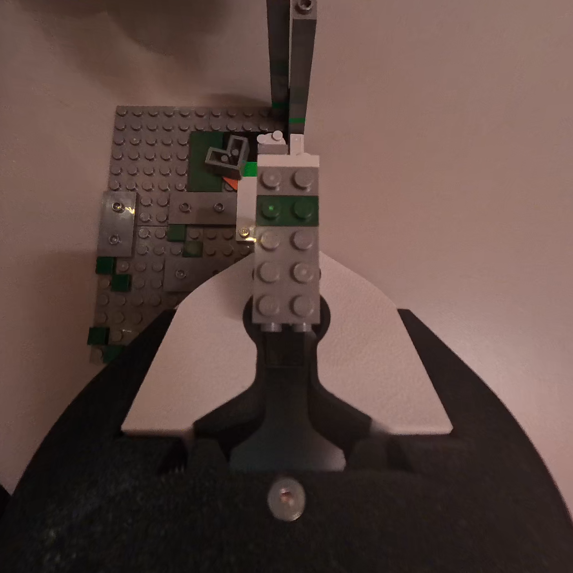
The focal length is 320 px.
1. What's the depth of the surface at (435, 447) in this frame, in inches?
Roughly 2.4in from the viewpoint.
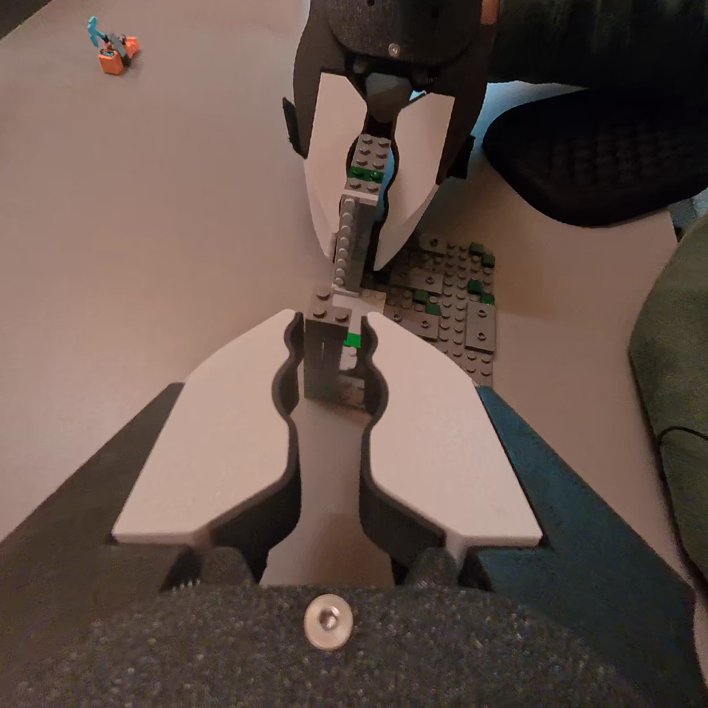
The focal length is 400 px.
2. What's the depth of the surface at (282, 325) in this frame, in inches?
Roughly 4.5in from the viewpoint.
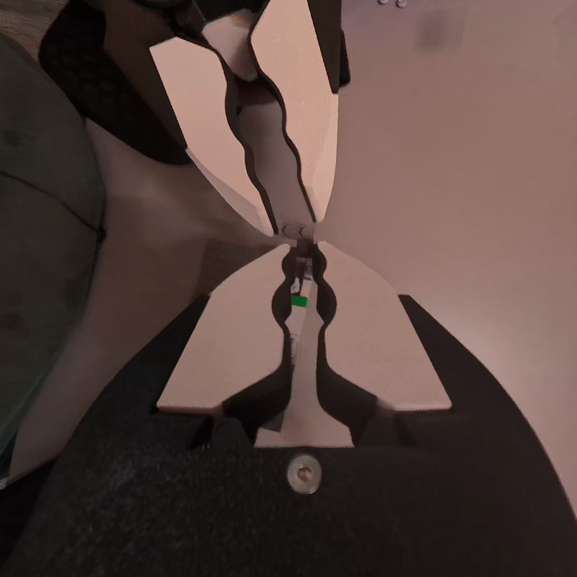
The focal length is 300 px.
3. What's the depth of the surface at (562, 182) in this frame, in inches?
Roughly 9.6in from the viewpoint.
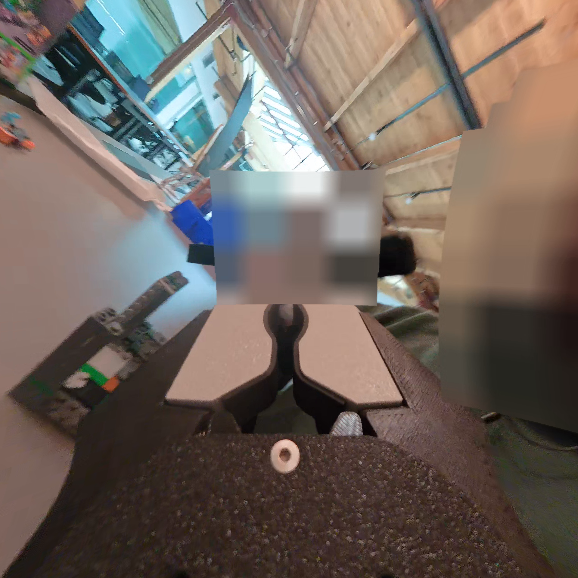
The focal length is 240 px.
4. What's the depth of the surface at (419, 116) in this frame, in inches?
Roughly 124.7in from the viewpoint.
